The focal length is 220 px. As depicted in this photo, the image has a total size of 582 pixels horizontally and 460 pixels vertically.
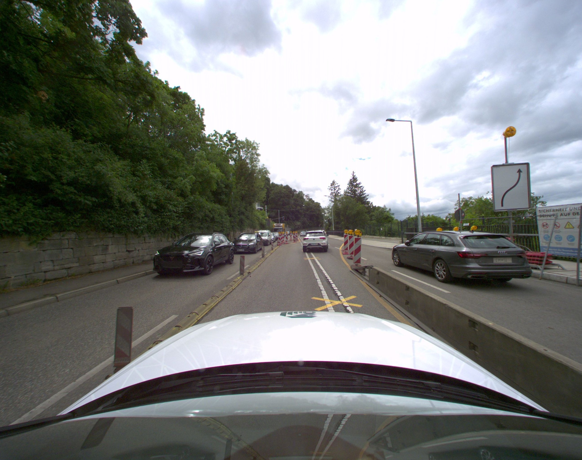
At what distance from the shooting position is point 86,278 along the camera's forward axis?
665 cm

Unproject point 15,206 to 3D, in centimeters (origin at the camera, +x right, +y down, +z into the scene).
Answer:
(-691, -53, 538)

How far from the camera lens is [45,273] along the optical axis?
606cm

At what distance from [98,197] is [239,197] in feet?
83.5

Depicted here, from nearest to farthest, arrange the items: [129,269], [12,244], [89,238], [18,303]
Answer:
[18,303] → [12,244] → [89,238] → [129,269]

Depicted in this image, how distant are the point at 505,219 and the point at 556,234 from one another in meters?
22.0

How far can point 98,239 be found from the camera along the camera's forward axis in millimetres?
7818

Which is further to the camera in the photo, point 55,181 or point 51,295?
point 55,181

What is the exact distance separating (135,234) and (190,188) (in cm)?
669

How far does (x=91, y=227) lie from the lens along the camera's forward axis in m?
7.59

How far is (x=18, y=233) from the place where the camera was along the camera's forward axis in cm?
557

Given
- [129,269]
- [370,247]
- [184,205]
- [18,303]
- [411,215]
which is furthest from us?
[411,215]

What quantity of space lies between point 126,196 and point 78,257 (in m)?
2.43

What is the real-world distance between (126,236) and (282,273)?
6835mm

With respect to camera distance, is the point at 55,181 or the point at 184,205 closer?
the point at 55,181

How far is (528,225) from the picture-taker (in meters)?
9.14

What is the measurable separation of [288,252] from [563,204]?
13211mm

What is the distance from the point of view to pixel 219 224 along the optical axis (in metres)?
19.9

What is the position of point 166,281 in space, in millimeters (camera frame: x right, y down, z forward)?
(-4062, 1637, 6905)

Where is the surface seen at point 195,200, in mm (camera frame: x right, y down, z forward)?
(-6314, -1728, 13757)

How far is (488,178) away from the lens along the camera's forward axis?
7751 millimetres

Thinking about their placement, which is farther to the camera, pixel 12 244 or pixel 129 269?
pixel 129 269

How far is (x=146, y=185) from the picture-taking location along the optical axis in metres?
9.83
